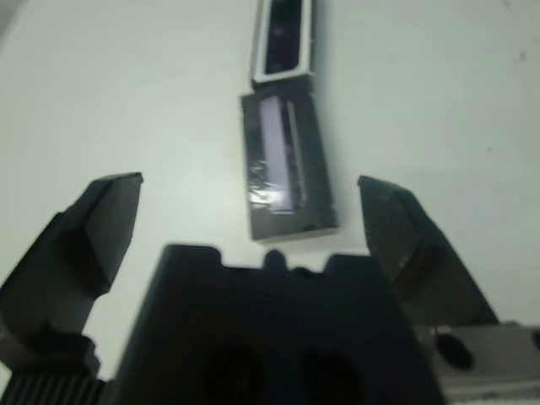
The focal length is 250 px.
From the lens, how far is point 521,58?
0.508 ft

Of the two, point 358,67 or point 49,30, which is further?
point 49,30

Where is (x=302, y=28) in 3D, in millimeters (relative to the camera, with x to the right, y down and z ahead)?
(37, -138, 195)

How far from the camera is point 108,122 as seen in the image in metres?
0.274

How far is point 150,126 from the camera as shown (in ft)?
0.819

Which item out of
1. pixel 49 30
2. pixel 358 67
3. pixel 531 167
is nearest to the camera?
pixel 531 167

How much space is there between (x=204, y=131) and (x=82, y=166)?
0.148m

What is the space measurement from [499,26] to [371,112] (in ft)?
0.351

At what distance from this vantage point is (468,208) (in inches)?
5.65

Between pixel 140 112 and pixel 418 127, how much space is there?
0.253 metres

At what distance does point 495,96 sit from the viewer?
155mm

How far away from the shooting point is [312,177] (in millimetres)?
153

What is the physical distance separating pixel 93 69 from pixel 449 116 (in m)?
0.385

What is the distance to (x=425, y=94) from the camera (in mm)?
170

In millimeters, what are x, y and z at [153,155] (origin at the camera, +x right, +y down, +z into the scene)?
(-96, -46, 236)

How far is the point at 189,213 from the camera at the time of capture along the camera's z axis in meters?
0.204

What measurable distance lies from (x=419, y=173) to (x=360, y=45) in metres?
0.116

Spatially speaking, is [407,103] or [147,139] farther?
[147,139]

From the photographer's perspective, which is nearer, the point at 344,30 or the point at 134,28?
the point at 344,30

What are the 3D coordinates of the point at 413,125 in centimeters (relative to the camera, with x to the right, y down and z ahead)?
(10.6, -5.3, 16.7)

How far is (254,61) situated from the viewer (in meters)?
0.203

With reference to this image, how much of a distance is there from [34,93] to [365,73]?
43.8 centimetres

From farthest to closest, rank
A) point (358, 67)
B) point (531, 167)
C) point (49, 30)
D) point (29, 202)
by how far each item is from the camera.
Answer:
point (49, 30)
point (29, 202)
point (358, 67)
point (531, 167)
